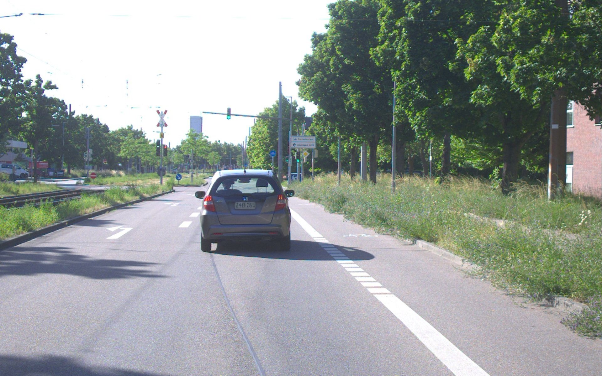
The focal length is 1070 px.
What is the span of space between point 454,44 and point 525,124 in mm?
3582

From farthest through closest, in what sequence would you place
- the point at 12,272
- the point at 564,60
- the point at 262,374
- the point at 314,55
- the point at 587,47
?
1. the point at 314,55
2. the point at 564,60
3. the point at 587,47
4. the point at 12,272
5. the point at 262,374

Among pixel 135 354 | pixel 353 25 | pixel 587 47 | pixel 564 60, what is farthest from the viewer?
pixel 353 25

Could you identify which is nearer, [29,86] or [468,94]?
[468,94]

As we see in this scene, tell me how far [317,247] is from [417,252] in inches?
89.4

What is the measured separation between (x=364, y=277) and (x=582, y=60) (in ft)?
41.1

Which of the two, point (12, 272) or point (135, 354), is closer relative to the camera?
point (135, 354)

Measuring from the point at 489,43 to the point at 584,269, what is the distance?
2019 cm

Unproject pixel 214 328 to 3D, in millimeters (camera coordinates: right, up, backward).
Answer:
(-818, -1388, -10408)

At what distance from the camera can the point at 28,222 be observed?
24153mm

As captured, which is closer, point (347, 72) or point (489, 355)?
point (489, 355)

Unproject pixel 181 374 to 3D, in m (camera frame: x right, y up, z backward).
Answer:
(-0.87, -1.40, -7.97)

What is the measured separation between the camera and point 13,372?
8.15m

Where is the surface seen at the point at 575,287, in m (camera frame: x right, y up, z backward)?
(3.13, -1.16, -12.16)

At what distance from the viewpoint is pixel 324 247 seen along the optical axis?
815 inches

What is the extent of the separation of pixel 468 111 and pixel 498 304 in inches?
987

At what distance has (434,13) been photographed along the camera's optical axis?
34585 mm

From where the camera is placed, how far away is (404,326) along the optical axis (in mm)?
10567

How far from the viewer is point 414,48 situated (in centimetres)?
3538

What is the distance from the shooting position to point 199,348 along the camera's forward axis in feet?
30.3

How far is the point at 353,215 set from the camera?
30.0 meters

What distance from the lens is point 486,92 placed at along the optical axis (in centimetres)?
3155

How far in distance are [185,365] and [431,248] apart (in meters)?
12.1
